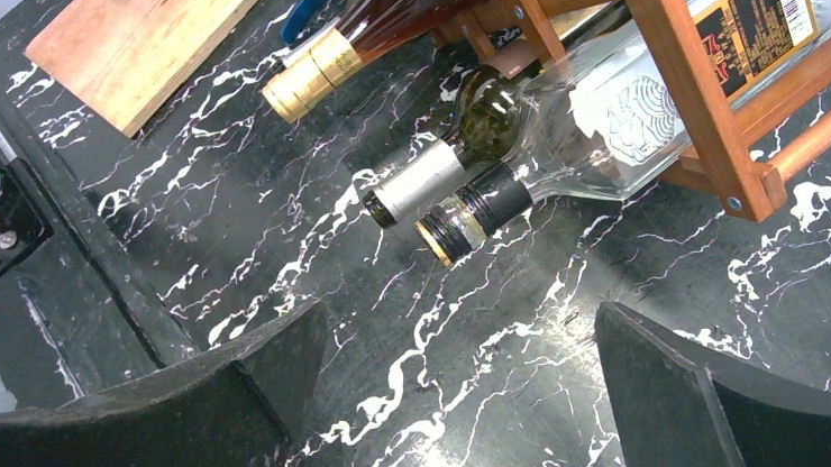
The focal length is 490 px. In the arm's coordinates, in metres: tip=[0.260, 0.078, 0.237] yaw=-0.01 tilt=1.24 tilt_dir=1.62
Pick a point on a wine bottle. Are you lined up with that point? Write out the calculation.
Wine bottle: pixel (603, 137)
Going straight down, the gripper lands at: (516, 382)
Error right in the picture: about 0.056 m
Error up in the picture: about 0.089 m
Picture right, in the arm's axes = (cos(yaw), sin(yaw)) = (cos(-0.01), sin(-0.01)) = (1.000, -0.010)
Picture up, in the arm's axes = (-sin(yaw), cos(yaw)) = (0.010, 1.000)
Move = error right * picture right + error up * picture up = 0.056 * (1.000, -0.010) + 0.089 * (0.010, 1.000) = (0.057, 0.088) m
Target = tip + move = (0.260, 0.078) + (0.057, 0.088) = (0.317, 0.166) m
Distance to move = sqrt(0.057^2 + 0.088^2) = 0.105 m
Lined up (within 0.02 m)? 0.105 >= 0.02, so no
